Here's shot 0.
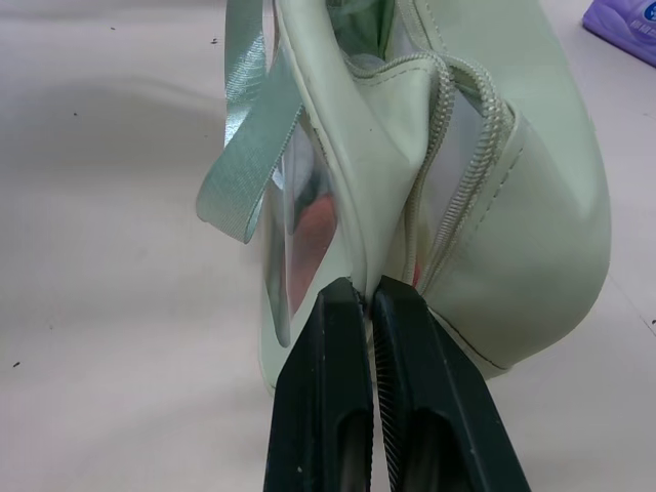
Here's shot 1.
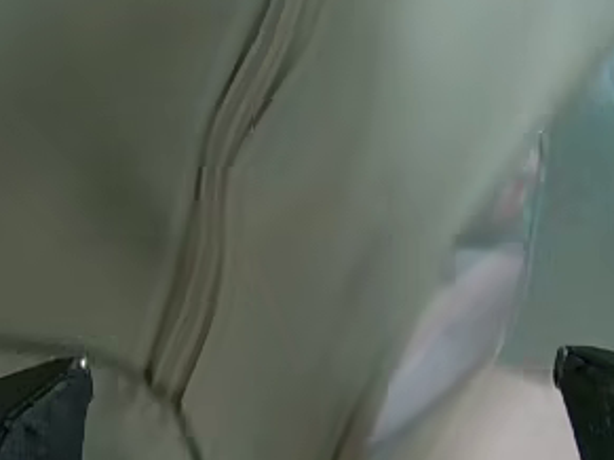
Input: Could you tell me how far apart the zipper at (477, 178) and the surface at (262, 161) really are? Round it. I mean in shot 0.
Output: Approximately 0.06 m.
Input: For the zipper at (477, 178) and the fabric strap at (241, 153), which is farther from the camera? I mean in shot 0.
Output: The fabric strap.
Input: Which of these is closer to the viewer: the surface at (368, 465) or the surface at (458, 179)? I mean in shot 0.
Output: The surface at (368, 465).
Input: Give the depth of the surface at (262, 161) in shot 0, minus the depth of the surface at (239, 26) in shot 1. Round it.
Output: 0.02 m.
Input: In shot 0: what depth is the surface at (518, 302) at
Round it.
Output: Approximately 0.09 m.
